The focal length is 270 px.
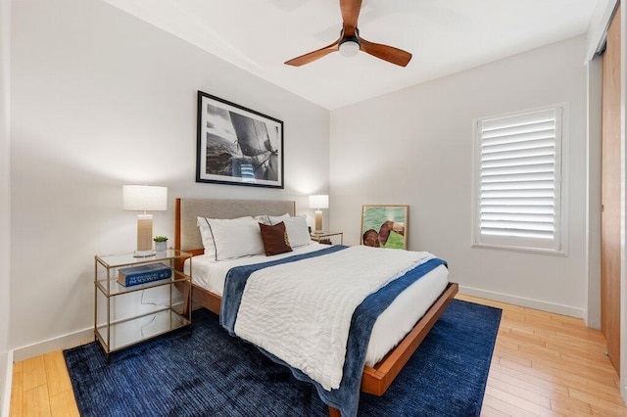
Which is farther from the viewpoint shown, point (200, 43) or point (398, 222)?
point (398, 222)

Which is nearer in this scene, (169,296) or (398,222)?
(169,296)

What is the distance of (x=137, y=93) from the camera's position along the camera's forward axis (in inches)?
97.6

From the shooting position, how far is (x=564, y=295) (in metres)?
2.83

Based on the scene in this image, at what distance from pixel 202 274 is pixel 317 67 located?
2772 millimetres

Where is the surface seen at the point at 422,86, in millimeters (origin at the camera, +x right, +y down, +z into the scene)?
(1532, -1710, 3766)

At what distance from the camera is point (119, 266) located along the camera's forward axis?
1.93m

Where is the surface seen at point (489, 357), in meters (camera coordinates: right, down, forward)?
(1.34, 1.14, 2.05)

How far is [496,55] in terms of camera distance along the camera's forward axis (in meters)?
3.09

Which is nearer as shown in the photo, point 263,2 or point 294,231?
point 263,2

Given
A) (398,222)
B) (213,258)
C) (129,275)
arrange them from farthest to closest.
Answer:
(398,222) → (213,258) → (129,275)

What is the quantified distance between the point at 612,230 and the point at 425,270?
4.67ft

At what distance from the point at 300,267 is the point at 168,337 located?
1.32m

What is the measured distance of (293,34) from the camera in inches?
108

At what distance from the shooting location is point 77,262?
2.16 meters

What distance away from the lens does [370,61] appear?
3.22 metres

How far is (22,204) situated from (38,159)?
0.34 meters

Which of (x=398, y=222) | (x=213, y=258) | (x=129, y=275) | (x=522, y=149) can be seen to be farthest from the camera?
(x=398, y=222)

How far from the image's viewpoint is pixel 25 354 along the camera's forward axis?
76.3 inches

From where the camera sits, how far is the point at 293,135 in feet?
13.5

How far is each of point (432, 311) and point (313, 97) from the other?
3570 mm

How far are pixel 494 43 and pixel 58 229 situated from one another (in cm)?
443

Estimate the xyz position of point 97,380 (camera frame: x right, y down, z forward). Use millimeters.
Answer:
(-1392, 1108, 1730)
